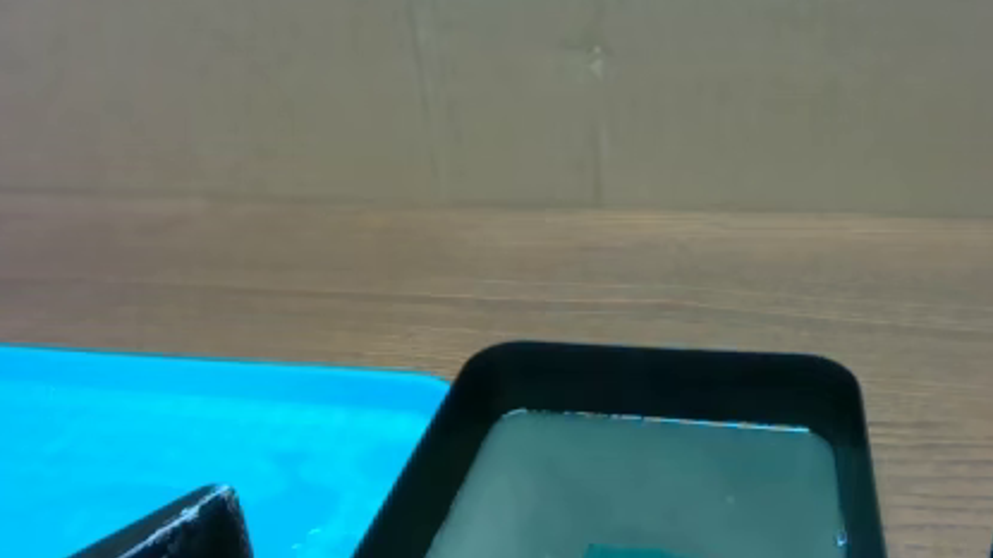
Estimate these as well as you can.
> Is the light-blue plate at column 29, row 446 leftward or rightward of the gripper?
left
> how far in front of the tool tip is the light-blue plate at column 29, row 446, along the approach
roughly 25.0 cm
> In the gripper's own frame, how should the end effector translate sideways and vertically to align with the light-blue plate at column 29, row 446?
31.0 cm left; 19.4 cm down
